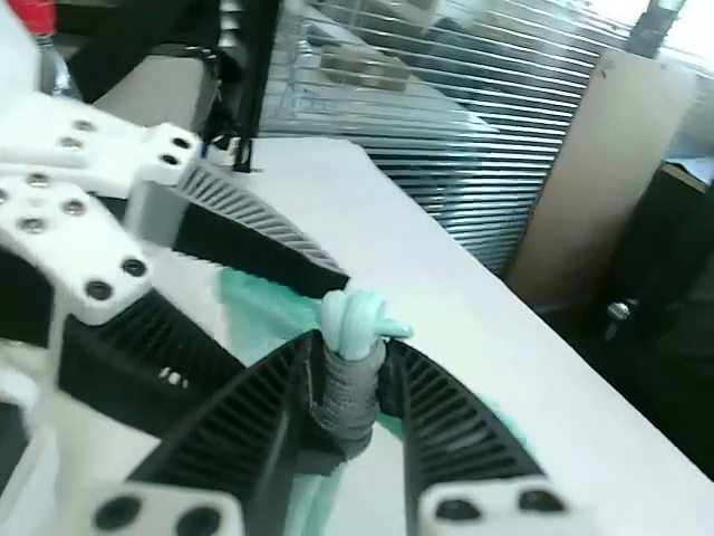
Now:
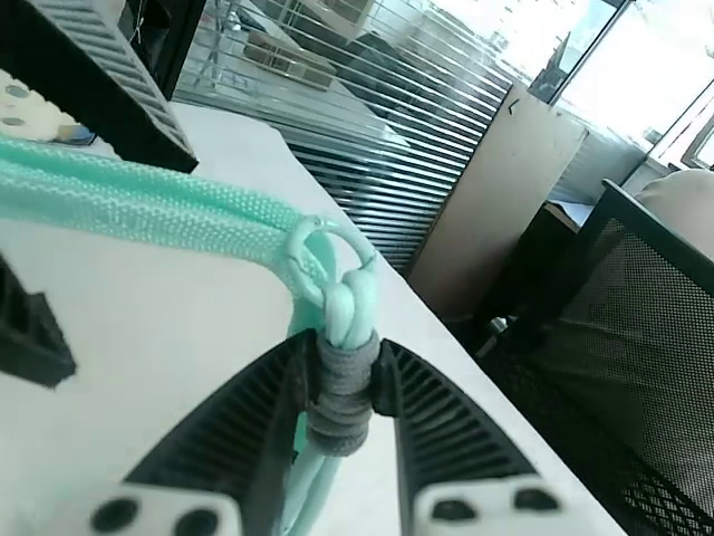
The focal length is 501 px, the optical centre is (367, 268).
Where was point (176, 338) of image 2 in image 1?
hidden
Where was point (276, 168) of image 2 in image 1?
[359, 185]
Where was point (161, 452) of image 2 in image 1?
on the gripper
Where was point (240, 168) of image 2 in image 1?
[325, 191]
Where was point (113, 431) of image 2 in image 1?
hidden
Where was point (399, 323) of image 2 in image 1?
[499, 327]
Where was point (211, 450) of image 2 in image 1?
on the gripper
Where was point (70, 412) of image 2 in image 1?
hidden
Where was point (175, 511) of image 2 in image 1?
on the gripper
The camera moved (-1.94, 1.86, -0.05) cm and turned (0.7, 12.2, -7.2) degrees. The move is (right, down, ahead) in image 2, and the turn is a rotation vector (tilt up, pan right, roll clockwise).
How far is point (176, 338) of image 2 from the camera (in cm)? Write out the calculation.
In image 1: hidden, so can't triangulate
Depth ≈ 37.1 cm
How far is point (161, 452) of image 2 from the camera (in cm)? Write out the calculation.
In image 1: it moves with the camera, so can't triangulate
Depth ≈ 8.7 cm
